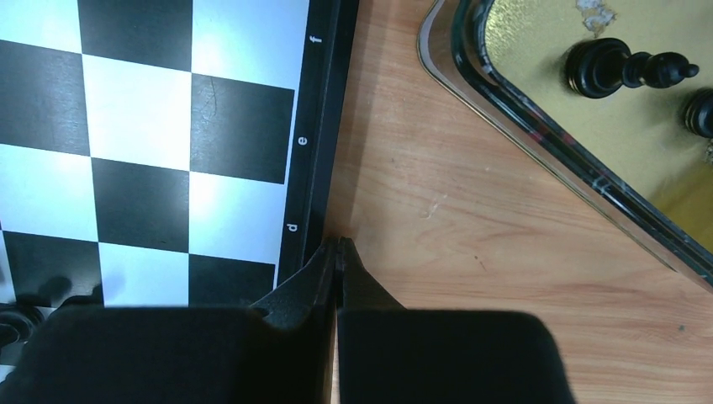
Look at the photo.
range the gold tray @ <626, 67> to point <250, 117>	11.9 cm
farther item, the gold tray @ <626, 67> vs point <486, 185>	Point <486, 185>
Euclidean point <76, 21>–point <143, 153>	4.2 cm
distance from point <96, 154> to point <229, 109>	4.8 cm
